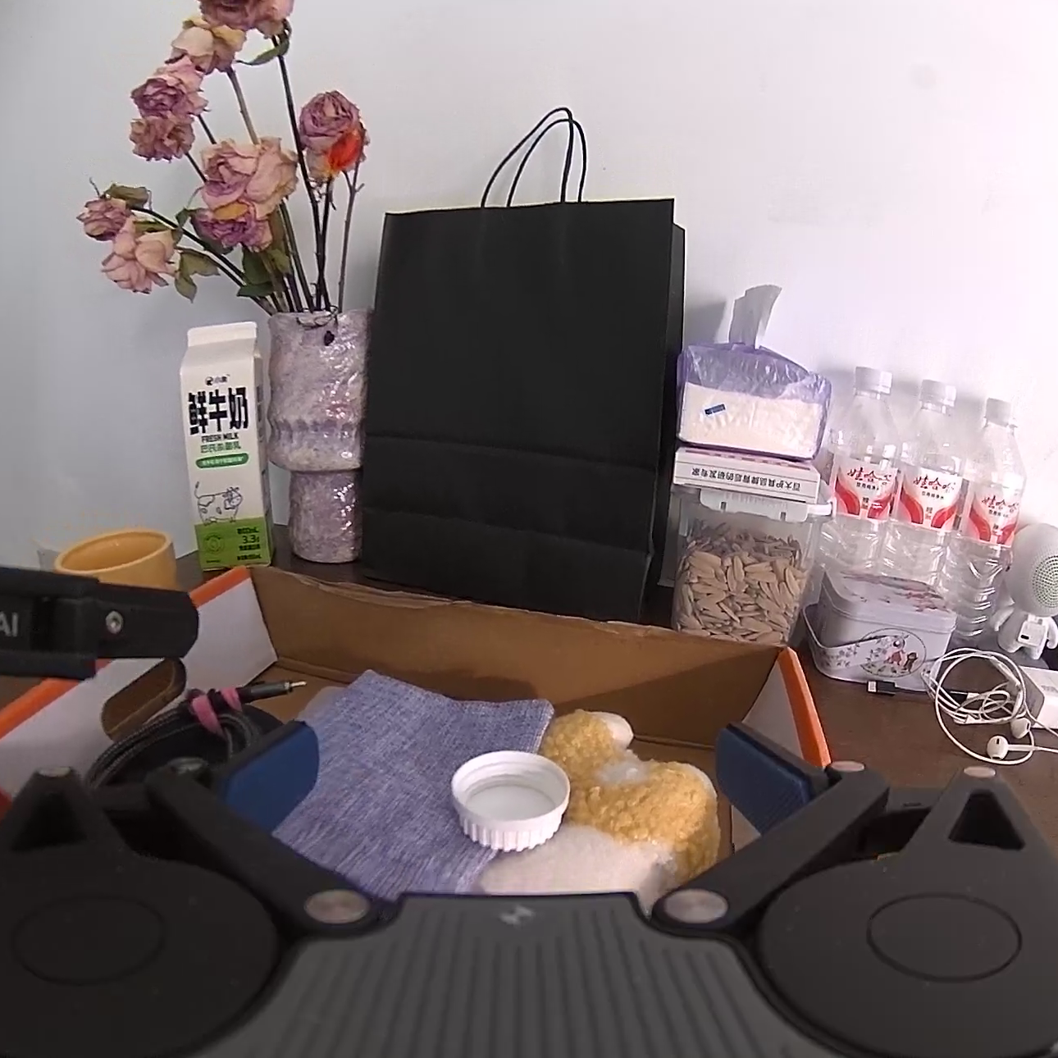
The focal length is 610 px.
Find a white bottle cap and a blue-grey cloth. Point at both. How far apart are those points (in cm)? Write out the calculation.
White bottle cap: pixel (510, 796), depth ≈ 19.9 cm
Blue-grey cloth: pixel (378, 818), depth ≈ 18.7 cm
Difference in the image plane ≈ 4.4 cm
Depth difference = 19.9 - 18.7 = 1.2 cm
Straight-line distance = √(difference in the image plane² + depth difference²) = √(4.4² + 1.2²) = 4.6 cm
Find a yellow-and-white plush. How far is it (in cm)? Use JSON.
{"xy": [638, 826], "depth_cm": 19.7}
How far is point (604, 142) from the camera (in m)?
0.444
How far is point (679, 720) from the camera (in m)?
0.325
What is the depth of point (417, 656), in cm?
35.2
